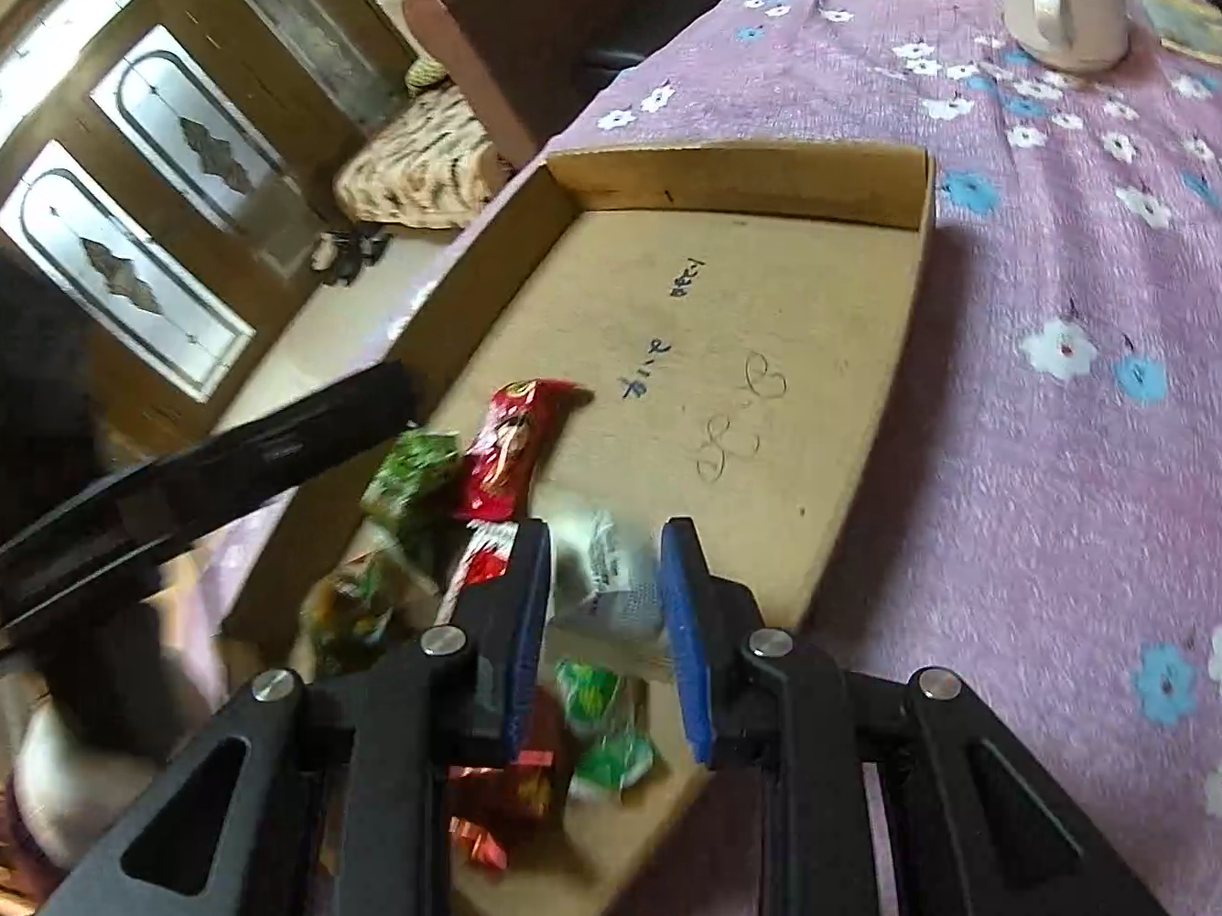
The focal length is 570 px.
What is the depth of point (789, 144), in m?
0.194
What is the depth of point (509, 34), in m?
1.065
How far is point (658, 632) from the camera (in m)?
0.135
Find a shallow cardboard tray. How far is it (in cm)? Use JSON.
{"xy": [761, 273], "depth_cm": 21.1}
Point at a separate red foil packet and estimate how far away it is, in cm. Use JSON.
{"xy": [502, 458], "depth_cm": 19.7}
